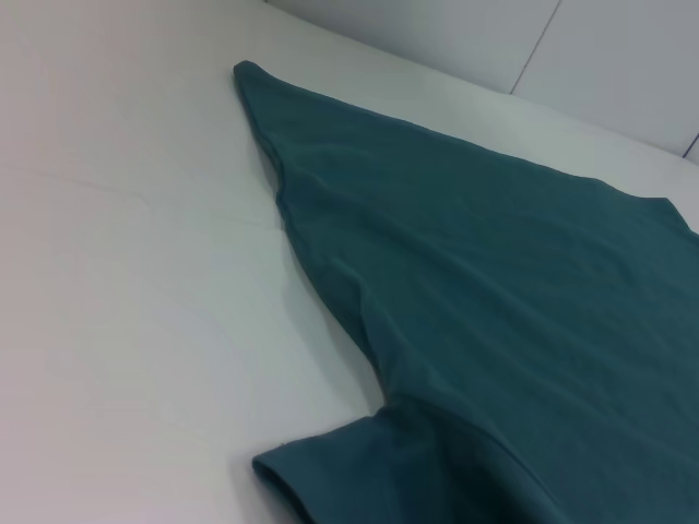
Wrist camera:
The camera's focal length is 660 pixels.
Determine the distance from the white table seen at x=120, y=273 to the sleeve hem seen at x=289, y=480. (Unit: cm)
12.6cm
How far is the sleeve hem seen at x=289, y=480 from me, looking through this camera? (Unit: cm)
23.9cm
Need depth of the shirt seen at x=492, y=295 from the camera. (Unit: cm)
42.6cm
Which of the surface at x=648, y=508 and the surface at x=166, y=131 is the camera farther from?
The surface at x=166, y=131
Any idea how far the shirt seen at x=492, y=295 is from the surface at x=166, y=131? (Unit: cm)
23.8cm
